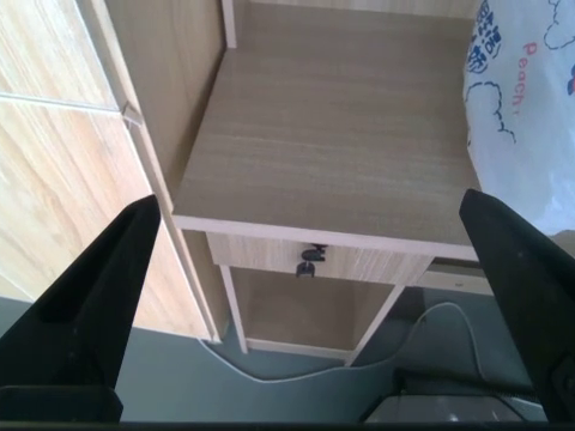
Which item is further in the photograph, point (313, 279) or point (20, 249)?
point (313, 279)

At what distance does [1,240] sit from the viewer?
0.652 m

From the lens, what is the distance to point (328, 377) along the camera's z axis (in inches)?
39.34

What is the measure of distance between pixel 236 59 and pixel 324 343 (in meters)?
0.657

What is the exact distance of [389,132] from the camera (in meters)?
0.528

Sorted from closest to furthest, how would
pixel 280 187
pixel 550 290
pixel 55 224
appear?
1. pixel 550 290
2. pixel 280 187
3. pixel 55 224

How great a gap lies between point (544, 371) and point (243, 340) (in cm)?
87.5

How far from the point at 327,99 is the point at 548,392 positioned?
507mm

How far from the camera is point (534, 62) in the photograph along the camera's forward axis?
0.404 metres

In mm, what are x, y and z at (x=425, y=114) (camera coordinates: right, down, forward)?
(185, -137, 552)

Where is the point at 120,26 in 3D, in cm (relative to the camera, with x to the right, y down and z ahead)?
(-14.2, -15.9, 33.2)

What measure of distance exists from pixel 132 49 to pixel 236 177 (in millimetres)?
175

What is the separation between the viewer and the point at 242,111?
53.6 centimetres

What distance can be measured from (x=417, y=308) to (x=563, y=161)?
81.0 cm

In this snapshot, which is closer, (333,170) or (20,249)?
(333,170)

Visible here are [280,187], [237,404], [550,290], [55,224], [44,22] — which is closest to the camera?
[550,290]

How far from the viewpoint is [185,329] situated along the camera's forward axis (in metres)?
0.926

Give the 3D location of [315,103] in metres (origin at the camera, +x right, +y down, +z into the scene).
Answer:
(0.036, -0.153, 0.552)

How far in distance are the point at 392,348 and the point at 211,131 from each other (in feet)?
2.608

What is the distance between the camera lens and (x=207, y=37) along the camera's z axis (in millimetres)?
553

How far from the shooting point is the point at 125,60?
345 millimetres

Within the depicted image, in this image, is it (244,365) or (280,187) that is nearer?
(280,187)

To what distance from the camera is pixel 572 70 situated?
371mm
